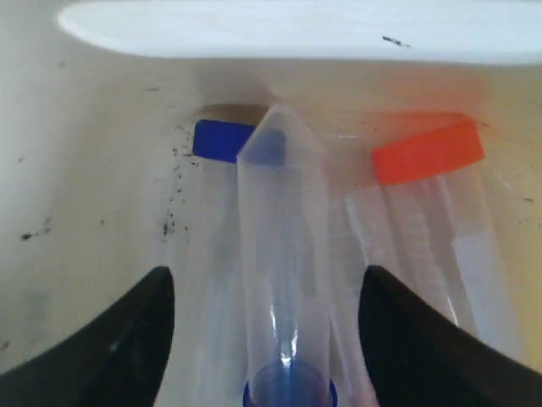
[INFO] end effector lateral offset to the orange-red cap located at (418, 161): 2 inches right
